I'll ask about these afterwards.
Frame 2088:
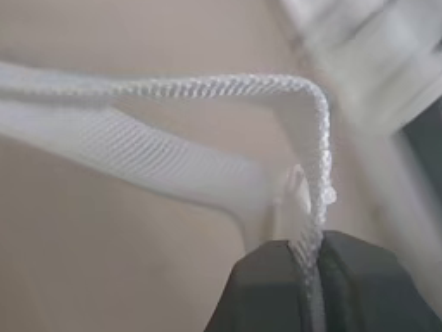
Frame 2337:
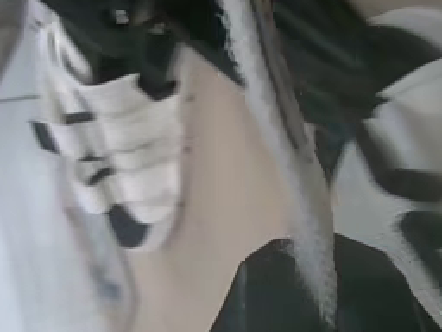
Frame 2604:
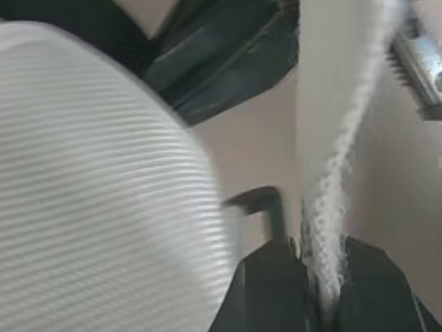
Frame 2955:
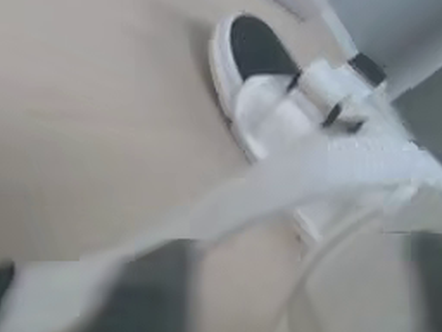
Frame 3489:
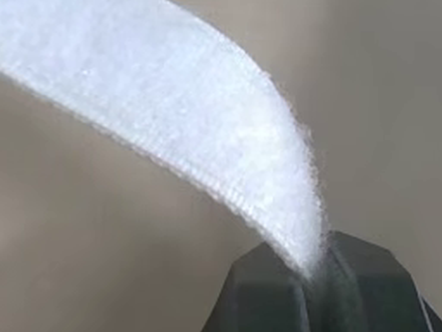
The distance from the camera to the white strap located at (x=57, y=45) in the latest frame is 81 millimetres.
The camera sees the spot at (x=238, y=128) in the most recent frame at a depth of 82 millimetres.
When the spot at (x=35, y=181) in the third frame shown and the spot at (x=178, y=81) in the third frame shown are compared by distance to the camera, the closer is the spot at (x=35, y=181) in the third frame shown.
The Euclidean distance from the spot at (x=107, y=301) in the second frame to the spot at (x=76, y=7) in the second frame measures 508 millimetres.
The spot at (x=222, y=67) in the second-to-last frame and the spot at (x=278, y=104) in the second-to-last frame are 40 millimetres apart.
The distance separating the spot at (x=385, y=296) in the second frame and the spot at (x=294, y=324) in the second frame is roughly 10 millimetres.
